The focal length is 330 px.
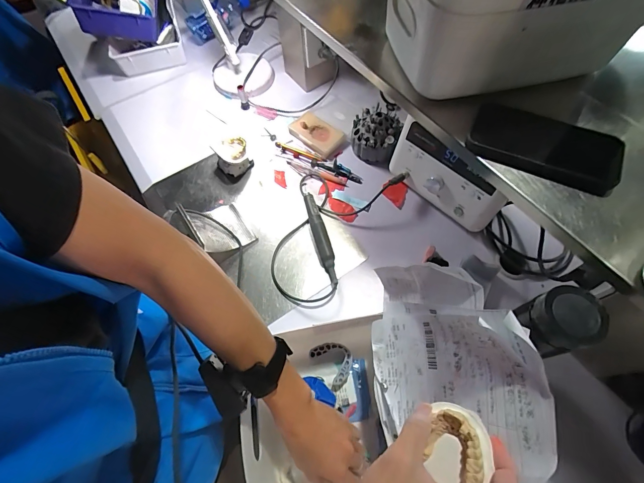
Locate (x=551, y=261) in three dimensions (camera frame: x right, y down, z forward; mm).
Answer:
(401, 35, 579)

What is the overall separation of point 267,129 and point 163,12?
1.256 feet

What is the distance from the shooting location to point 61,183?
226 mm

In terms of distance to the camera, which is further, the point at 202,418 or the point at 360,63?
the point at 360,63

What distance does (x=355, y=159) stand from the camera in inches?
28.49

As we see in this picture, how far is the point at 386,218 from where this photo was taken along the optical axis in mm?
651

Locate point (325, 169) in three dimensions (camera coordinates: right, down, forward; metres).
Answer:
(0.008, -0.154, 0.709)

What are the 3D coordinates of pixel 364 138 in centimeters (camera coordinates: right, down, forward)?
(8.5, -20.8, 67.0)

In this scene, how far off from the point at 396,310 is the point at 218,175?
19.68 inches

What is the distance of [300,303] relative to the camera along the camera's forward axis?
1.887 ft

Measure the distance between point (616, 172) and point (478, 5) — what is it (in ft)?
0.76

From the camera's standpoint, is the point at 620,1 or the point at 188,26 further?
the point at 188,26

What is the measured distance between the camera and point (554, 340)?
34.2cm

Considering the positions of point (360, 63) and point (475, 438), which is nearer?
point (475, 438)

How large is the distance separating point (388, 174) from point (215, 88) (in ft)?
1.62

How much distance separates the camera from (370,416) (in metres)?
0.48

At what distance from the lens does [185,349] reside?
0.47m

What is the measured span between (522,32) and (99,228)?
449mm

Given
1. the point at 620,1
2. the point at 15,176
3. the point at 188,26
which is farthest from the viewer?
the point at 188,26

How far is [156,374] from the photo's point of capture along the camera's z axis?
0.39 metres

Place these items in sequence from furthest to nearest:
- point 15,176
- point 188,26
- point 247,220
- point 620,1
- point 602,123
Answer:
point 188,26 > point 247,220 > point 602,123 > point 620,1 > point 15,176

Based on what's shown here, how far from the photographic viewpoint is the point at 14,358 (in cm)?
16.1

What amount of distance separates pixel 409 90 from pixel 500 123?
12.7 cm
